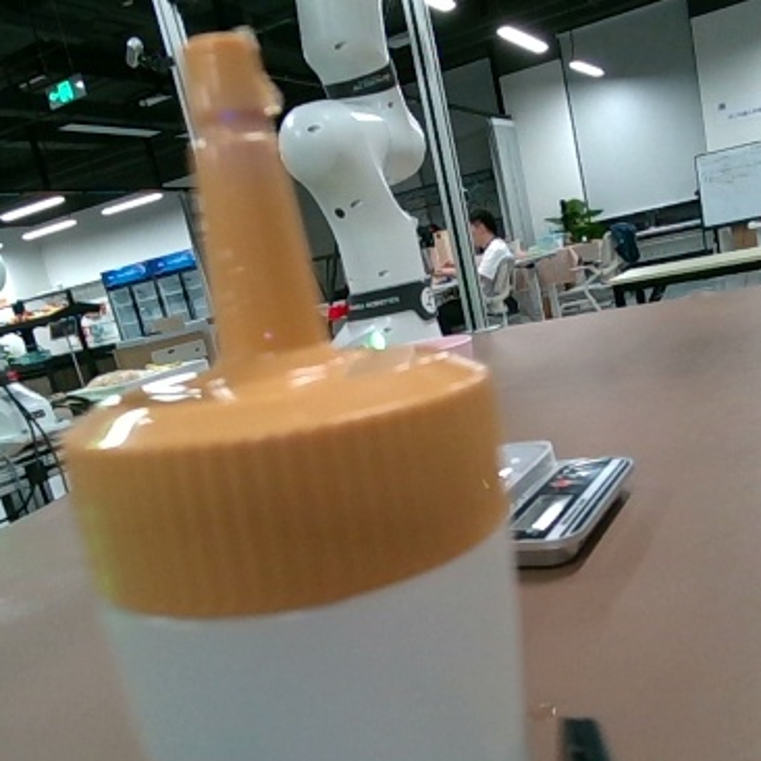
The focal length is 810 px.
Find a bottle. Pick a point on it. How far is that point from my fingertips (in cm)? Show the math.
Where the fingertips would meet: at (412, 754), depth: about 16.4 cm
Bottle: at (315, 645), depth: about 9.7 cm
Ahead = object depth - fingertip depth = 9.7 - 16.4 = -6.7 cm
Right of the fingertips: about -0.7 cm
Down from the fingertips: about -3.8 cm
Distance = sqrt(ahead^2 + right^2 + down^2) = sqrt((-6.7)^2 + (-0.7)^2 + (-3.8)^2) = 7.7 cm
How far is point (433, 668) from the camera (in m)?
0.10
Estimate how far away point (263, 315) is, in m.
0.10
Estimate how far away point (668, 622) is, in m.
0.35
